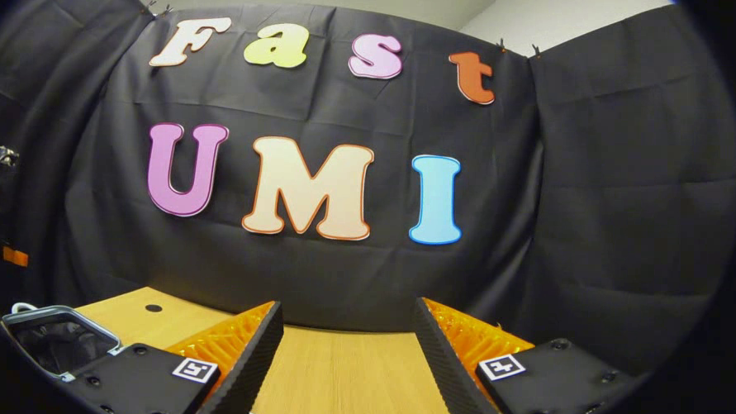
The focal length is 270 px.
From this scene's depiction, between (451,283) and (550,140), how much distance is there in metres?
0.770

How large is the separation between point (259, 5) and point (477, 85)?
3.271 feet

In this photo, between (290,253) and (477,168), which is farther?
(477,168)

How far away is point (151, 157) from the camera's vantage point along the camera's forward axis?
1.993ft

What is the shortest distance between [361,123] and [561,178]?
31.65 inches

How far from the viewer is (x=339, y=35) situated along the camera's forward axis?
786mm

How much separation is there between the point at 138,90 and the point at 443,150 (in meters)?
1.141

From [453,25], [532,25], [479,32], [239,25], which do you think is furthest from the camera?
[453,25]

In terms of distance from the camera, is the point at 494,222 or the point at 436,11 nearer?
the point at 494,222

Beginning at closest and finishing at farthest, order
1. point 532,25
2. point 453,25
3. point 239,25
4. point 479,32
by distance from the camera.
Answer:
point 239,25 → point 532,25 → point 479,32 → point 453,25

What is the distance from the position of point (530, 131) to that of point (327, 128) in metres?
0.824

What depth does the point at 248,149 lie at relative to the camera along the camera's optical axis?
2.269ft

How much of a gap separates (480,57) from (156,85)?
4.311 feet

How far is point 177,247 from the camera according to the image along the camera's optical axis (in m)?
0.642

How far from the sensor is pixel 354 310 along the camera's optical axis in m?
0.755

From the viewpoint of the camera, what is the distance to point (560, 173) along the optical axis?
0.837m

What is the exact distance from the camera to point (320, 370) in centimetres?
52.3

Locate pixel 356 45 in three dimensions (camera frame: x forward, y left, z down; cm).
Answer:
(79.6, 3.3, -66.7)

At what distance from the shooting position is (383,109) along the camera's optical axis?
801 millimetres

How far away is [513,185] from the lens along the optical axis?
34.40 inches

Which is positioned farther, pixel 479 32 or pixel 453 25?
pixel 453 25

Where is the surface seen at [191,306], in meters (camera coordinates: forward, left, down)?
(0.653, 0.554, 0.381)

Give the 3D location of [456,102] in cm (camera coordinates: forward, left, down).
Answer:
(85.4, -32.9, -42.4)
